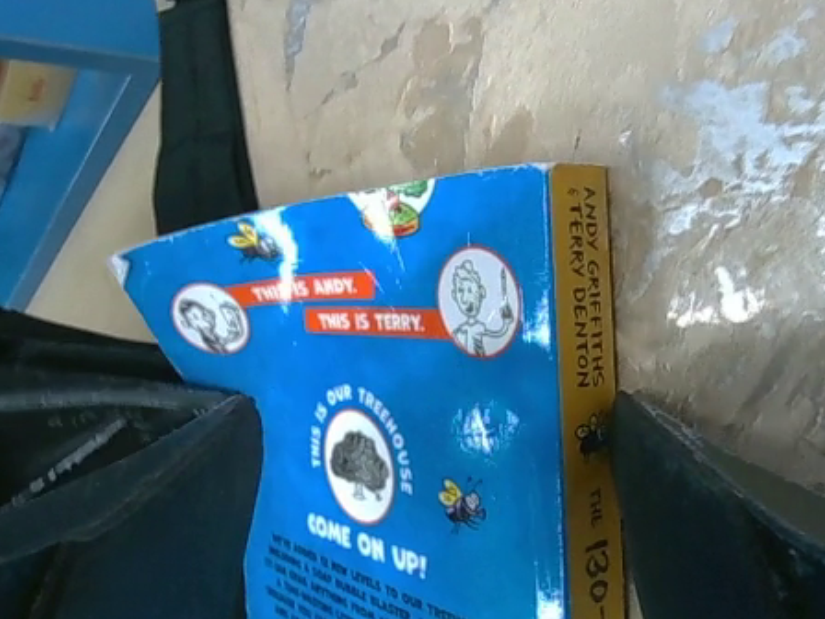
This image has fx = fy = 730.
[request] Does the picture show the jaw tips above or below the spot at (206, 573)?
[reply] above
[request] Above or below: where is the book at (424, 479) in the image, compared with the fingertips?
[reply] below
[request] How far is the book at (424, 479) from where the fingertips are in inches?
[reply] 1.0
